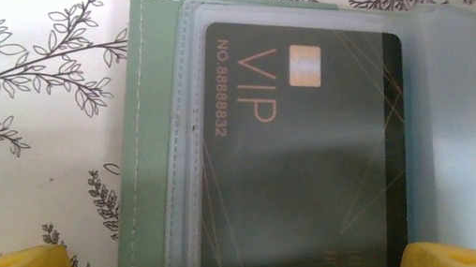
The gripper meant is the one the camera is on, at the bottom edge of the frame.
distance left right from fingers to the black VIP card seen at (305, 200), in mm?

15mm to the right.

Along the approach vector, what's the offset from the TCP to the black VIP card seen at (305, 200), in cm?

0.6cm in the pointing direction.

